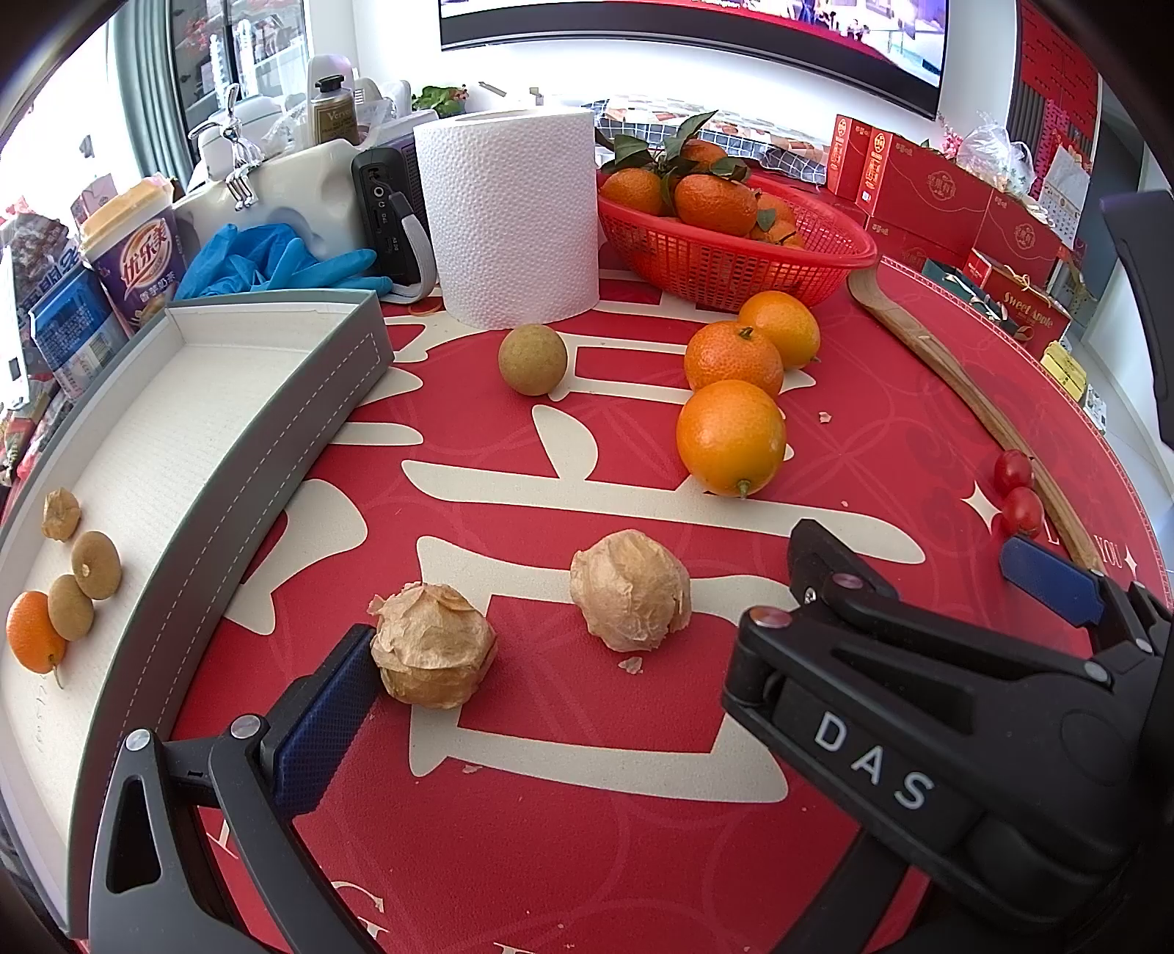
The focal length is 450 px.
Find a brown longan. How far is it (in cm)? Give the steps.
Position in the image: (533, 360)
Edges: (497, 360), (567, 360)
Apparent size = 567 − 497 = 70 px
Actual size ≈ 2.5 cm
Depth = focal length × actual size ÷ apparent size = 450 × 2.5 ÷ 70 = 16.1 cm
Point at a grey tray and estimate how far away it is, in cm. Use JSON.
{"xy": [309, 434], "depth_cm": 13.9}
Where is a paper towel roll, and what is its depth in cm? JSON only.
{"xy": [514, 217], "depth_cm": 15.4}
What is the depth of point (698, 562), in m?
0.128
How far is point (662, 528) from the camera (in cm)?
13.5
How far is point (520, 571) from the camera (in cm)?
12.7
